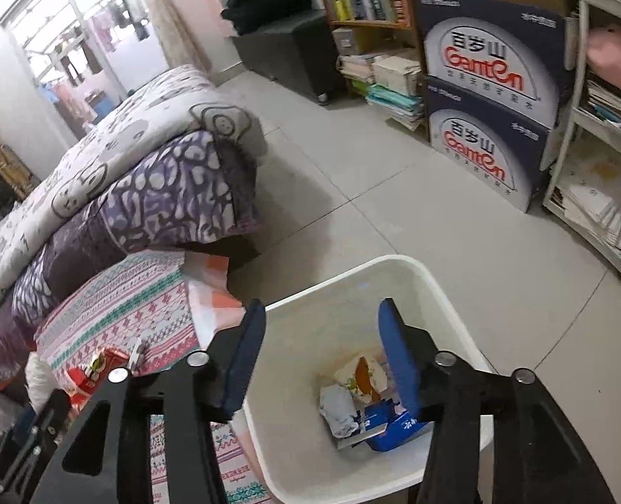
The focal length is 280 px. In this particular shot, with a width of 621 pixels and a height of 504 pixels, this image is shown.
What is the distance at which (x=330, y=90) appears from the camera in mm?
1035

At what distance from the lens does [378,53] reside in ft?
2.536

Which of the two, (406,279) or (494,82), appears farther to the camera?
(494,82)

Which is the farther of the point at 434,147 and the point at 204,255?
the point at 434,147

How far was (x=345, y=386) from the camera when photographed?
16.70 inches

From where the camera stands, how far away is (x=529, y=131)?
387mm

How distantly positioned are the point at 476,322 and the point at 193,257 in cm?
56.1

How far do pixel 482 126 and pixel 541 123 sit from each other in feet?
0.537

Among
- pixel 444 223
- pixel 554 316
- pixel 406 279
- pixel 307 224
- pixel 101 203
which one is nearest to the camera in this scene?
pixel 406 279

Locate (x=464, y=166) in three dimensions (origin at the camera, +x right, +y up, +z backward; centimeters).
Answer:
(41.8, 23.0, -65.5)

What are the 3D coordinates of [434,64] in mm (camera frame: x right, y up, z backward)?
(300, 458, -524)

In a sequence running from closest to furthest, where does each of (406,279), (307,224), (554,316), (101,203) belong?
1. (406,279)
2. (554,316)
3. (101,203)
4. (307,224)

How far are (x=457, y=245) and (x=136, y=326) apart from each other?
2.061 ft

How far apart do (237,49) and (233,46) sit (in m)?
0.105

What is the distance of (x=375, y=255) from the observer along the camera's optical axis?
2.005 ft

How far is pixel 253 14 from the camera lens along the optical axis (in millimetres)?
1108

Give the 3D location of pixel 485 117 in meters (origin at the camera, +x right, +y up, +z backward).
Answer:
(0.388, 0.295, -0.480)

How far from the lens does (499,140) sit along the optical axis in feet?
1.575

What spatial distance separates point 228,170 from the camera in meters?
0.517

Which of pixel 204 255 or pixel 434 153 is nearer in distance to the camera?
pixel 204 255

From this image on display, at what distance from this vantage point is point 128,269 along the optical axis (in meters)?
0.440

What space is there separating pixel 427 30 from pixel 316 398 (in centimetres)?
81.3

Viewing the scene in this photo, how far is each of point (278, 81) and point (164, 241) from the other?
51.81 inches
